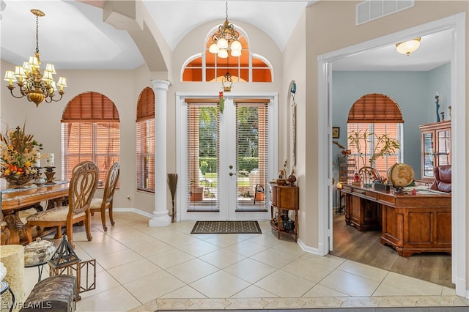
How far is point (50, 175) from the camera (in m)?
4.281
